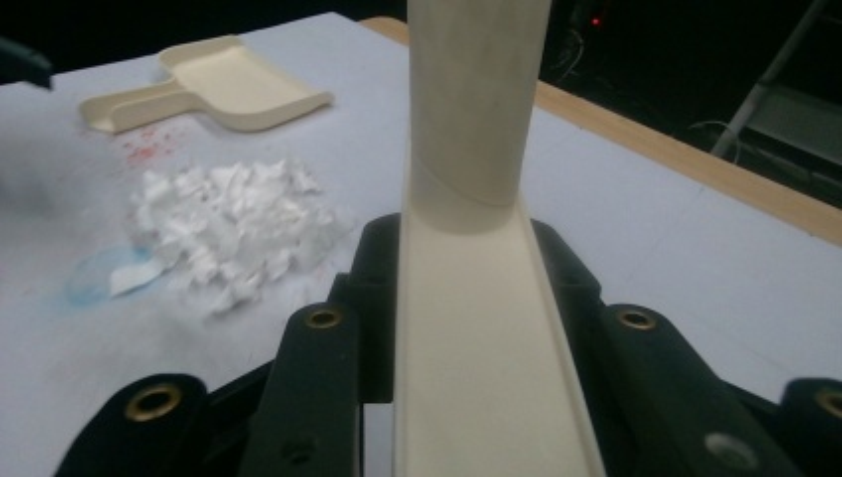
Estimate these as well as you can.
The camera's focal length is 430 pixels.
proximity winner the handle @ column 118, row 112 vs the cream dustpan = handle
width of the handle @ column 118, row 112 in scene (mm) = 31
